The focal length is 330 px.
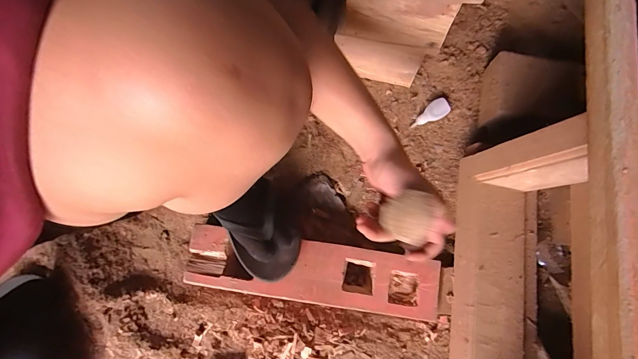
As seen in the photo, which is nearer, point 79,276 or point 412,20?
point 412,20

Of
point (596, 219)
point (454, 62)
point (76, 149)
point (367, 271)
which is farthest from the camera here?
point (454, 62)

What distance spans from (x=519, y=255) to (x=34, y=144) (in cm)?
59.0

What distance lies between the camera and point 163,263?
0.618 m

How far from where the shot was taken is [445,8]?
415mm

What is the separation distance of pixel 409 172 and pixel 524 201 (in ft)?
1.069

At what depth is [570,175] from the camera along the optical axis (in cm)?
41.7

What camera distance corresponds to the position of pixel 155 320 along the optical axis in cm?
58.7

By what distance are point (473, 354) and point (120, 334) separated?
0.566 m

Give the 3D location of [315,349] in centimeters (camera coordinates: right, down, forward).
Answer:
(-0.4, 27.7, 54.7)

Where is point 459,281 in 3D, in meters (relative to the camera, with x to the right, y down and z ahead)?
(0.224, 0.163, 0.519)

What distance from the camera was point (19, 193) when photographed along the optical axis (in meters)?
0.226

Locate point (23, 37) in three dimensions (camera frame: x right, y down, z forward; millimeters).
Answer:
(-120, -58, 142)

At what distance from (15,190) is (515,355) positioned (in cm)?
61.0

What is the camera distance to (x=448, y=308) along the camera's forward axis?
529 mm

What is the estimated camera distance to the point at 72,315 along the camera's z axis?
0.588 meters

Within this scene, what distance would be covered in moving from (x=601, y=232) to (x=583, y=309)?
0.260m

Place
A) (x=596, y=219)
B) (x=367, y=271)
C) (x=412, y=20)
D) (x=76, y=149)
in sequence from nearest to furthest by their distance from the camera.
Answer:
1. (x=76, y=149)
2. (x=596, y=219)
3. (x=412, y=20)
4. (x=367, y=271)

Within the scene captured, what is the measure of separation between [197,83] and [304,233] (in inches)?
18.95

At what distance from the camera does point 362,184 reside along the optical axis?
2.007 ft

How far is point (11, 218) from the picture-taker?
0.248 metres

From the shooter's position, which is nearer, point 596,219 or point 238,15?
point 238,15

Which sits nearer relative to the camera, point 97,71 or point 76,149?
point 97,71
